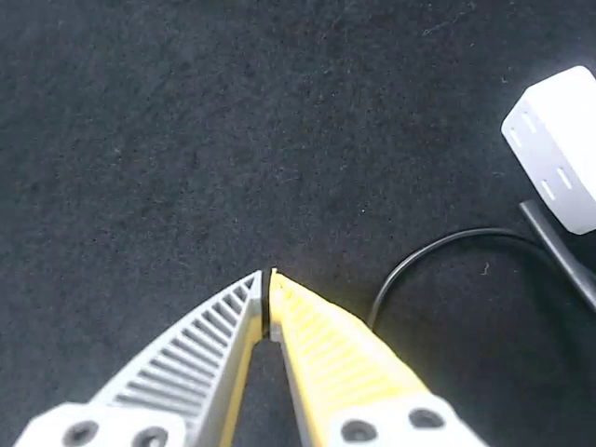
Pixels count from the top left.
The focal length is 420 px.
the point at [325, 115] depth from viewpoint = 16.6 cm.
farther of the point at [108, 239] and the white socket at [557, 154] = The point at [108, 239].
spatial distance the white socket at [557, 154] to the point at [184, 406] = 13.0 cm.
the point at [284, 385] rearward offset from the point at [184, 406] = 6.4 cm.
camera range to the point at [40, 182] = 16.8 cm.
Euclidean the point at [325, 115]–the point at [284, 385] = 10.0 cm.
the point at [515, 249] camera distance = 14.9 cm.
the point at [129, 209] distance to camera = 16.3 cm.
